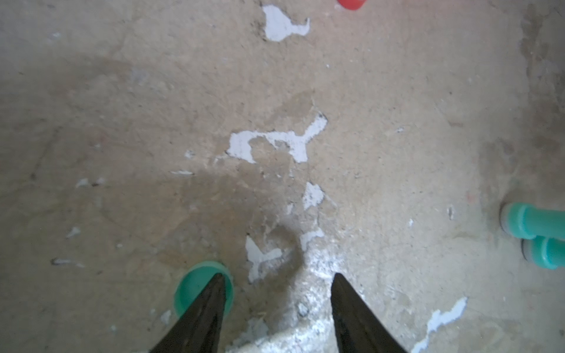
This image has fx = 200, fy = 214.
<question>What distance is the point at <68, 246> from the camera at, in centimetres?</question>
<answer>I'd say 8.5 cm.</answer>
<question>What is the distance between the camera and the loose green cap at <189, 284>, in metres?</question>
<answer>The camera is 0.093 m from the loose green cap at <189, 284>.</answer>
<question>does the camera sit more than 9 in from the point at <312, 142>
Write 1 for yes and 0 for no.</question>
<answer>0</answer>
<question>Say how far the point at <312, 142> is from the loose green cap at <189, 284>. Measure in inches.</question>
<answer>approx 3.7 in</answer>
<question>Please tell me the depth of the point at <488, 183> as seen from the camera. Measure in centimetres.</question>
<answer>The depth is 15.9 cm.</answer>
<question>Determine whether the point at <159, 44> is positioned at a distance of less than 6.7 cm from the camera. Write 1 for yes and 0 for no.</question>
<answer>0</answer>
